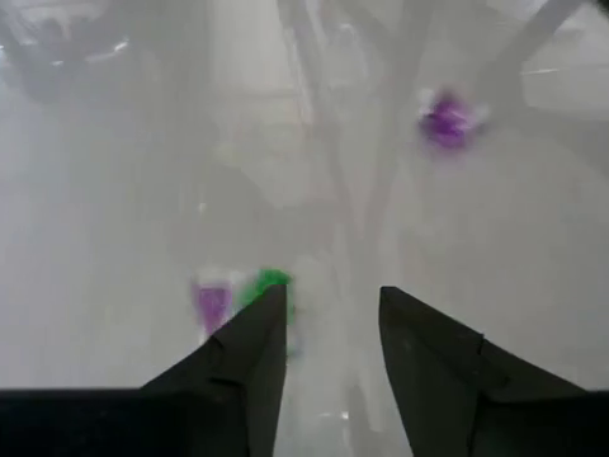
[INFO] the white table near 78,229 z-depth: 0.18 meters
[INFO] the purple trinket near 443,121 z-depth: 0.22 meters
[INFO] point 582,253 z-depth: 0.17 meters
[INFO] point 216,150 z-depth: 0.21 meters
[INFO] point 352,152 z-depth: 0.21 meters
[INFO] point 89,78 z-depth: 0.24 meters
